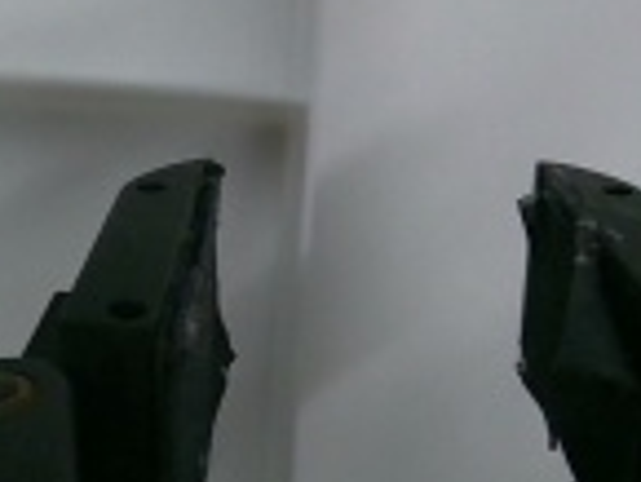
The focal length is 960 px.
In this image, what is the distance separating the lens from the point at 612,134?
0.15 metres

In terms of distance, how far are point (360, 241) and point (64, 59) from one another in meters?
0.05

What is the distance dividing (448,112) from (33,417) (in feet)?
0.30

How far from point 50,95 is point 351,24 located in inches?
1.78

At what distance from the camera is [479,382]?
0.15 meters

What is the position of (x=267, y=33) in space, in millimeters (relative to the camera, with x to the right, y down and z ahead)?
(-8, -31, 142)

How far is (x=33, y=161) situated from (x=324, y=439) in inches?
2.33

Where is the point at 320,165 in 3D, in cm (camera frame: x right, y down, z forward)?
(0.0, -1.1, 14.3)

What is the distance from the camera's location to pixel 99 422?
2.92 inches

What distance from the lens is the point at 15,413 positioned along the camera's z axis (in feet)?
0.22

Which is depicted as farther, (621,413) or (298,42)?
(298,42)

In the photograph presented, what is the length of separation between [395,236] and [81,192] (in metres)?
0.05

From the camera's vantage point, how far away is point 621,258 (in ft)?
0.28

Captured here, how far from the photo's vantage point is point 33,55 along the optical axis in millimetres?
138

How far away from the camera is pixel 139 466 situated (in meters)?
0.07

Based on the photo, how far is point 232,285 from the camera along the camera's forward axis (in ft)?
0.47

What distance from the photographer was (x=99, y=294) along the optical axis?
7.6cm

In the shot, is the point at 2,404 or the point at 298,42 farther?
the point at 298,42

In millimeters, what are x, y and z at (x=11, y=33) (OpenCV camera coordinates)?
(-45, -30, 138)

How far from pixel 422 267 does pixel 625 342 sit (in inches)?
2.46
